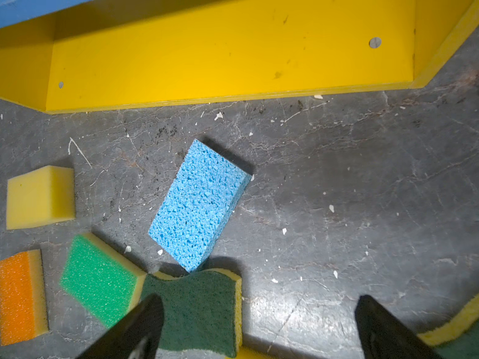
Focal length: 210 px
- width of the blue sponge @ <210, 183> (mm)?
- 77 mm.
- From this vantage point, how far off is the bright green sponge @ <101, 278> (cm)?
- 25.4 cm.
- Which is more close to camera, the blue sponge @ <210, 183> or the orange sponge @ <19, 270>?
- The blue sponge.
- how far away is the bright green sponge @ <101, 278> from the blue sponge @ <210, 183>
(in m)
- 0.179 m.
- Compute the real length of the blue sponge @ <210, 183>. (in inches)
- 4.7 in.
